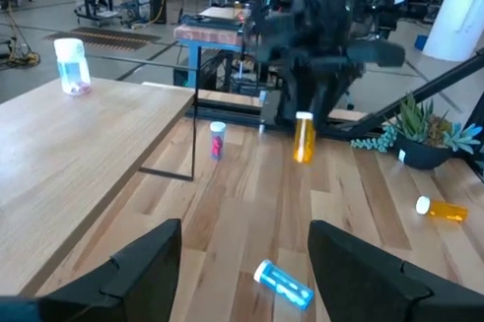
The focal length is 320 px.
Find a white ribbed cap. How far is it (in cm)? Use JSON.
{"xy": [69, 45], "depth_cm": 38.6}
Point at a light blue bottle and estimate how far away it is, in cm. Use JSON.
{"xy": [271, 276], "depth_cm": 35.1}
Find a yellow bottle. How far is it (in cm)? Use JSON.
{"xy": [438, 208], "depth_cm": 48.3}
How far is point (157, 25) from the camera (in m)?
5.23
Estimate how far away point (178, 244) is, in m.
0.10
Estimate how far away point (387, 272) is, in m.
0.07
